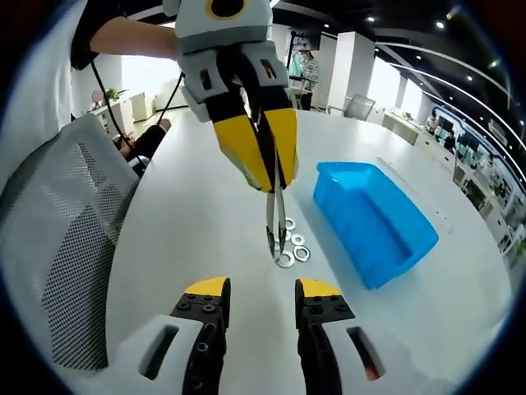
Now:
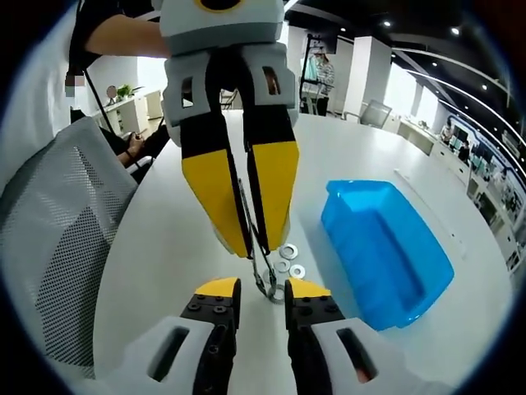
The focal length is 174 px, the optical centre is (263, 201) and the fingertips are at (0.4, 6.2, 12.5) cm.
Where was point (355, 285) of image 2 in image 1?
[350, 249]
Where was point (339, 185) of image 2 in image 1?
[327, 166]
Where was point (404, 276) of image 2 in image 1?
[393, 244]
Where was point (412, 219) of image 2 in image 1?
[395, 193]
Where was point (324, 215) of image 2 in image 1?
[316, 193]
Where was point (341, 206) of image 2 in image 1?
[331, 184]
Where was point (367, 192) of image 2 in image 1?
[353, 173]
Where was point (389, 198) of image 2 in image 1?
[373, 178]
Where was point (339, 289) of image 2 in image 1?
[336, 252]
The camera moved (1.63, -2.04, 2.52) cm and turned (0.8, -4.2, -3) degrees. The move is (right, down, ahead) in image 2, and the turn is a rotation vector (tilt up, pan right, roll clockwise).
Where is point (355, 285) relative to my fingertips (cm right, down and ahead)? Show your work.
In image 1: (350, 249)
Lens distortion: too large to triangulate
Estimated depth ~ 13.8 cm
Right of the camera ~ 8.9 cm
Down from the camera ~ 8.1 cm
Offset = (right, down, depth) - fingertips = (8.9, 8.1, 13.8) - (0.4, 6.2, 12.5) = (8.5, 1.9, 1.3) cm
If I closed now, would that point be between the fingertips? no
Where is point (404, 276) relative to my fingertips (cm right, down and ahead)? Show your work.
In image 1: (393, 244)
Lens distortion: too large to triangulate
Estimated depth ~ 14.5 cm
Right of the camera ~ 17.2 cm
Down from the camera ~ 9.2 cm
Offset = (right, down, depth) - fingertips = (17.2, 9.2, 14.5) - (0.4, 6.2, 12.5) = (16.8, 3.0, 2.0) cm
If I closed now, would that point be between the fingertips? no
